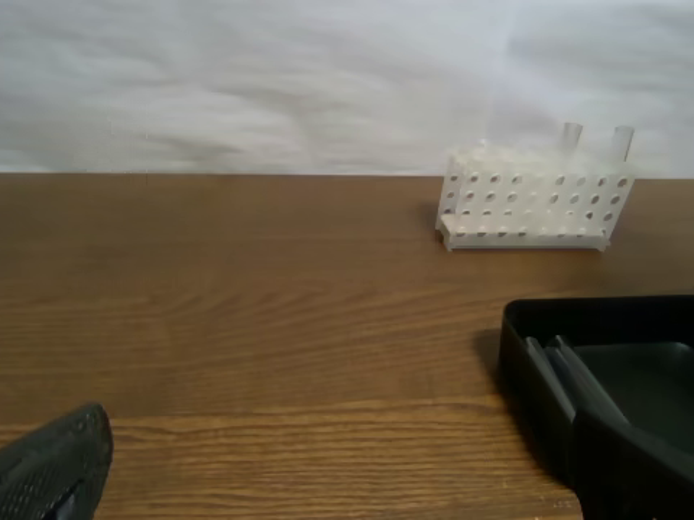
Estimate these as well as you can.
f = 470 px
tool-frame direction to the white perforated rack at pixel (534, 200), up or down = Down
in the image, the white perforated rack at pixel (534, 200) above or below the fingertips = Above
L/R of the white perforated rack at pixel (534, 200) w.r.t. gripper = Right
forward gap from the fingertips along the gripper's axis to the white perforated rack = 37.5 centimetres
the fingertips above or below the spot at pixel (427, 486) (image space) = Above
